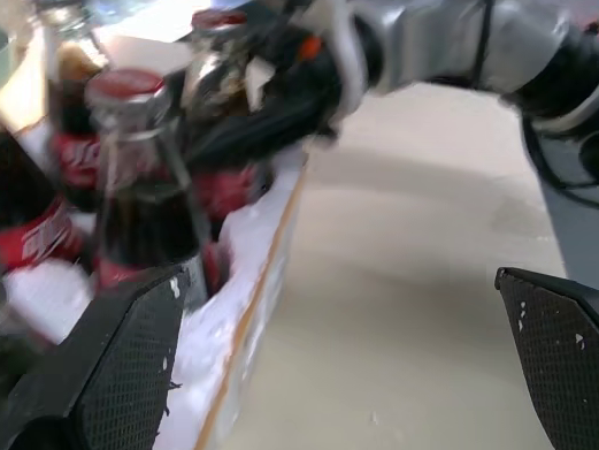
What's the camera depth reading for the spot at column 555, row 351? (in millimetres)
The range from the camera to the spot at column 555, row 351 is 78 millimetres.
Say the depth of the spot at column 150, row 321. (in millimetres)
The spot at column 150, row 321 is at a depth of 79 millimetres.
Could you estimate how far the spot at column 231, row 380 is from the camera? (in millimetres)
The camera is separated from the spot at column 231, row 380 by 190 millimetres.
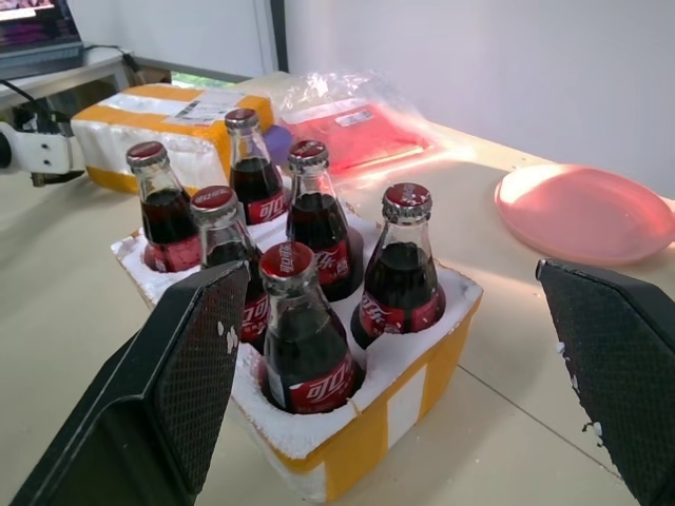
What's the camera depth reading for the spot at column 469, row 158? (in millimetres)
The range from the camera to the spot at column 469, row 158 is 618 millimetres.
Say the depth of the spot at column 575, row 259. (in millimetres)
The spot at column 575, row 259 is at a depth of 432 millimetres.
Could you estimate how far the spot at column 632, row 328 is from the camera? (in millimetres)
The camera is separated from the spot at column 632, row 328 by 69 millimetres.
